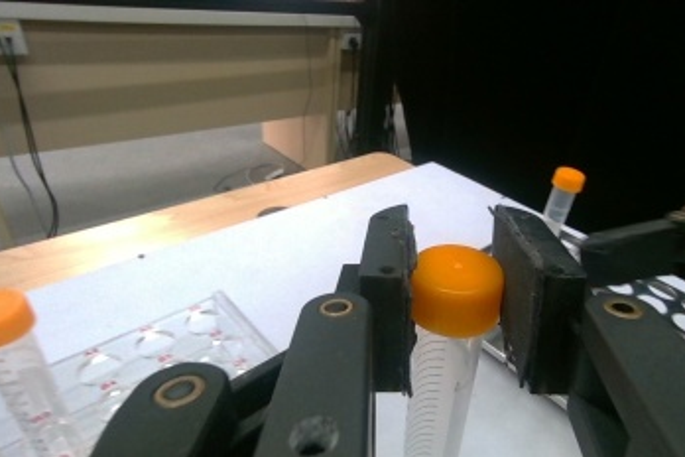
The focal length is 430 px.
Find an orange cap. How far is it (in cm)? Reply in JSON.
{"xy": [12, 314], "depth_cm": 15.1}
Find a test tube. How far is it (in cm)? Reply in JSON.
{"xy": [457, 274], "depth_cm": 8.8}
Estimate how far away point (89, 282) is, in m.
0.333
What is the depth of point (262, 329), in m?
0.318
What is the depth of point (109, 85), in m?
1.261
